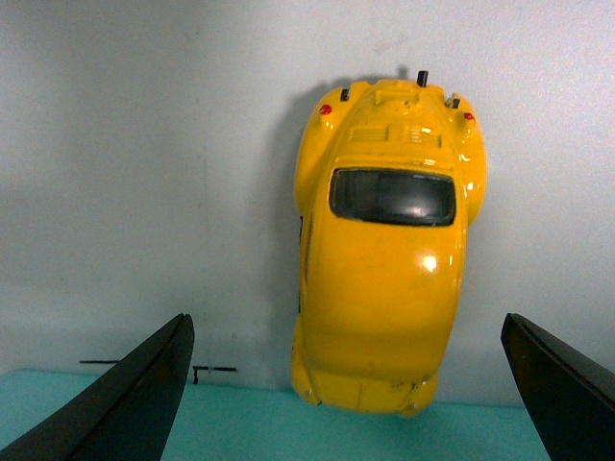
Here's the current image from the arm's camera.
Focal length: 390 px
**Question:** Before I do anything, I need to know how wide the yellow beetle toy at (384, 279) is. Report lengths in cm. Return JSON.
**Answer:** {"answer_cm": 3.6}

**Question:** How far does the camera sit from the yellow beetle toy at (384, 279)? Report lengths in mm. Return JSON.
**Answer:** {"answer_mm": 78}

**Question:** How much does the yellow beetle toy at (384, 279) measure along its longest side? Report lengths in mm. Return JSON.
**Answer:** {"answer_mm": 83}

